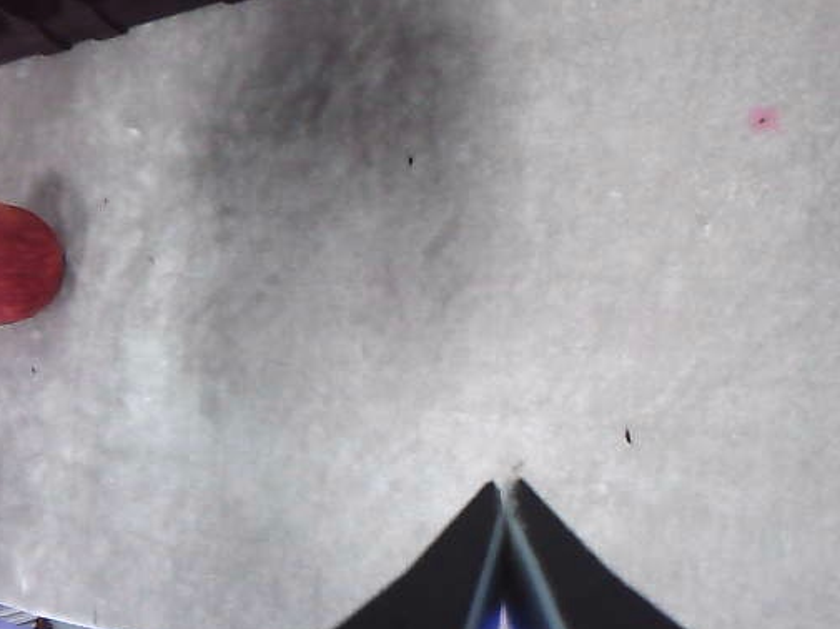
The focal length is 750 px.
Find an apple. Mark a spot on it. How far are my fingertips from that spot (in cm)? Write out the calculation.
Where the fingertips would meet: at (508, 500), depth ≈ 13.4 cm
Apple: at (9, 263), depth ≈ 42.4 cm
Forward = object depth - fingertip depth = 42.4 - 13.4 = 29.0 cm
Right of the fingertips ≈ -28.1 cm
Down from the fingertips ≈ -7.8 cm
Distance = sqrt(forward^2 + right^2 + down^2) = sqrt(29.0^2 + (-28.1)^2 + (-7.8)^2) = 41.1 cm
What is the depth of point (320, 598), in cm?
37.8
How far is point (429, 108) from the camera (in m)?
0.352
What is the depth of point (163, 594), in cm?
42.4
